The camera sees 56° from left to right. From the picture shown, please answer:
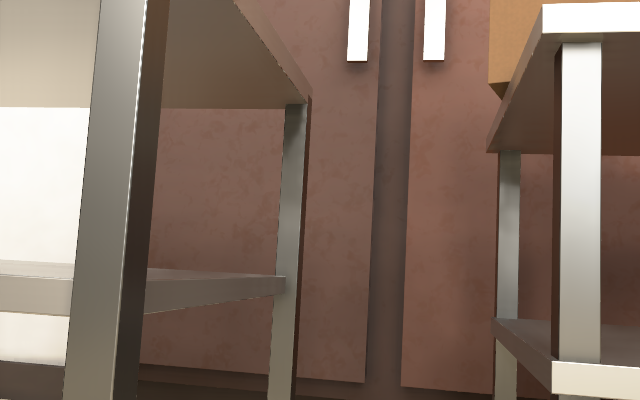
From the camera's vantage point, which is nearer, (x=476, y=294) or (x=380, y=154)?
(x=476, y=294)

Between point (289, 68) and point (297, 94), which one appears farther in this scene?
point (297, 94)

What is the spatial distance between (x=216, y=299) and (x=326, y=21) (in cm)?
133.9

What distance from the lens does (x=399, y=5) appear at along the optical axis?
6.145 ft

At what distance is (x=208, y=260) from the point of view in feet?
6.01

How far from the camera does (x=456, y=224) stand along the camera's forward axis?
5.632 ft

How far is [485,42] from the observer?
176.2 centimetres

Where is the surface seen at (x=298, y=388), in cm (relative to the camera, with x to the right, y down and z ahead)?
(-6.3, 55.5, 179.1)

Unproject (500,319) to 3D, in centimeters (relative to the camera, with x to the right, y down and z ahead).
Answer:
(41.9, 27.7, 141.2)

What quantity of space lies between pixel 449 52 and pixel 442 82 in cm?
9.2

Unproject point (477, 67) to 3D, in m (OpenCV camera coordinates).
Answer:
(0.455, -0.383, 1.758)

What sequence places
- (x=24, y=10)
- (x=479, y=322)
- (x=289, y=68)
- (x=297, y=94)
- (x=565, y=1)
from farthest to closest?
(x=479, y=322), (x=565, y=1), (x=297, y=94), (x=289, y=68), (x=24, y=10)

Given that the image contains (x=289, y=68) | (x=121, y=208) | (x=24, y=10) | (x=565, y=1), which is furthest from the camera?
(x=565, y=1)

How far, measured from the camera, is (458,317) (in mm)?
1686

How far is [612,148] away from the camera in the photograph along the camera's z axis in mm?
1420

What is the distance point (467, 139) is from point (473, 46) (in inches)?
10.85

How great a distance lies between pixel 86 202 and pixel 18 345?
1909mm

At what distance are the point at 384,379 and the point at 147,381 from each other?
2.534ft

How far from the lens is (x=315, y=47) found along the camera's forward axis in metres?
1.85

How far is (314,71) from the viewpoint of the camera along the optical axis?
1.84 m

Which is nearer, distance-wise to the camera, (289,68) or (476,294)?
(289,68)

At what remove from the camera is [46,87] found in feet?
3.44
